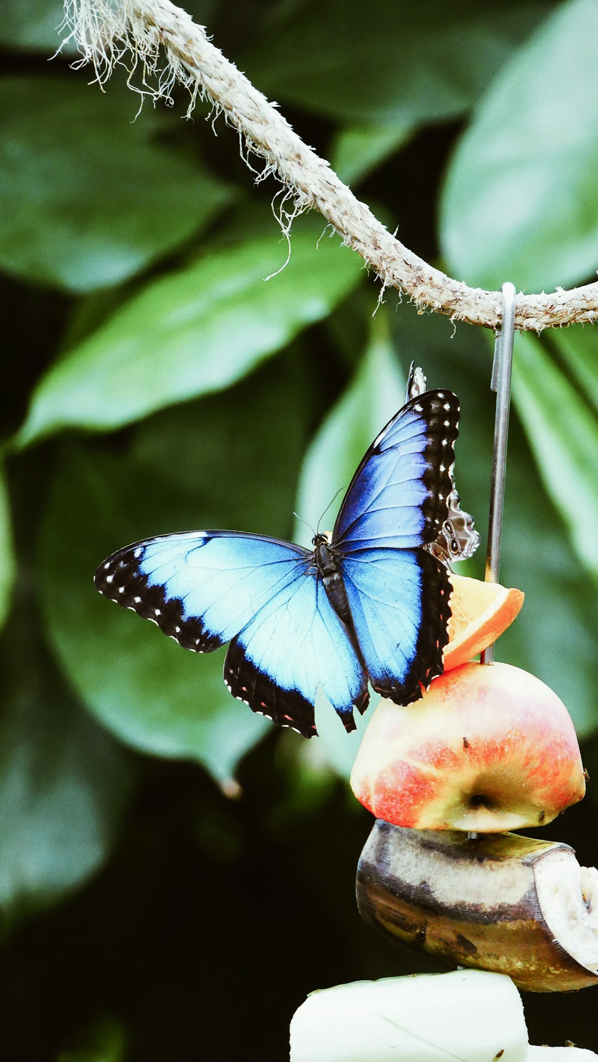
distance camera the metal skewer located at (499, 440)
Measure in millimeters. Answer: It's about 444 millimeters away.
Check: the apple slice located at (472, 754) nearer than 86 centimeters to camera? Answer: yes
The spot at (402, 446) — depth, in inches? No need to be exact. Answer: Roughly 17 inches.
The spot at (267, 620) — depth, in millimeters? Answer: It's about 441 millimeters away.
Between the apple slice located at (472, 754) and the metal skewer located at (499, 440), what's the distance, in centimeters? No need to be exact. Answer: Roughly 10 centimeters.
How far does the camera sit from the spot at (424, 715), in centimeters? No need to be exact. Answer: The camera is 43 centimeters from the spot at (424, 715).
